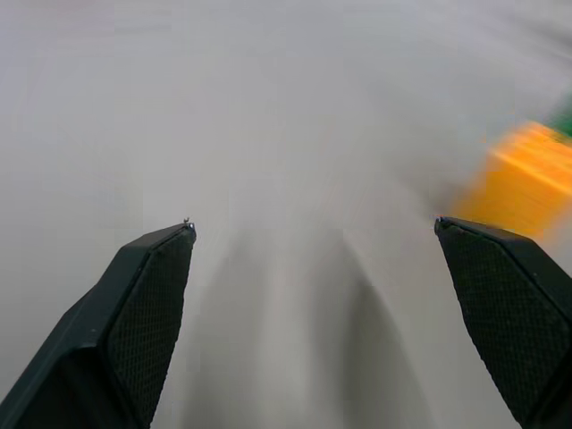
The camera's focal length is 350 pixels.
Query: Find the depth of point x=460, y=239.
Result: 8.8 cm
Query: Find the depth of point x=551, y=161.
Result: 13.4 cm
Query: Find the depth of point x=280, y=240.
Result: 13.8 cm
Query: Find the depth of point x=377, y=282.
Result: 12.8 cm
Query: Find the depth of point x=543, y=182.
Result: 12.5 cm
